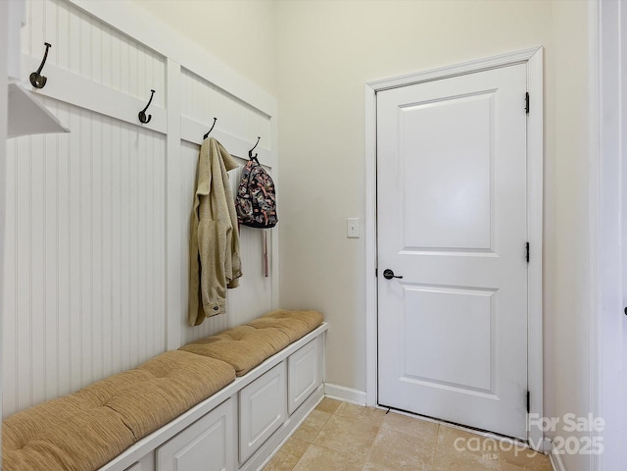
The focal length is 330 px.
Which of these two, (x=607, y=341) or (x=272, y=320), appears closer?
(x=607, y=341)

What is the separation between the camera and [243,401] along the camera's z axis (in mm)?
1492

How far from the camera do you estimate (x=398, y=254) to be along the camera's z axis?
6.77ft

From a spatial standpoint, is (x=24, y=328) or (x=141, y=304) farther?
(x=141, y=304)

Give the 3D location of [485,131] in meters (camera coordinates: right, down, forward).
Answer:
(0.95, -0.57, 1.84)

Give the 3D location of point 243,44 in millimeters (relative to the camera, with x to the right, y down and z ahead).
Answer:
(-444, -1208, 2107)

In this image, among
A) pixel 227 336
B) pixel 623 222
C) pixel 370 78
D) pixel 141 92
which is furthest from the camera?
pixel 370 78

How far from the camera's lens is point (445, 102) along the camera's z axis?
194 cm

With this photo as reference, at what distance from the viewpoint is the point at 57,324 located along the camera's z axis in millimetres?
1199

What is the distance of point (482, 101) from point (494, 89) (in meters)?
0.08

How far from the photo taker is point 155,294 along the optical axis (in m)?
1.54

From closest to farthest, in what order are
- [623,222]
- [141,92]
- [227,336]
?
1. [623,222]
2. [141,92]
3. [227,336]

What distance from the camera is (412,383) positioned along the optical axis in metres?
2.04

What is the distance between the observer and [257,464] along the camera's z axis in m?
1.57

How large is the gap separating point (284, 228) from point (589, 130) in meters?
1.74

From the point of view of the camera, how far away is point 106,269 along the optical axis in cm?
135

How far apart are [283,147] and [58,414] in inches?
75.1

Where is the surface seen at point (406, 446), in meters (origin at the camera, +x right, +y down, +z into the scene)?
(0.48, 1.10, 1.74)

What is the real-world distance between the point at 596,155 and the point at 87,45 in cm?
191

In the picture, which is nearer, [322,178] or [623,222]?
[623,222]

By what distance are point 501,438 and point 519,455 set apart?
0.12m

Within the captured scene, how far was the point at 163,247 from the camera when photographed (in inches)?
62.0

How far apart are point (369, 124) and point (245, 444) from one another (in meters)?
1.88
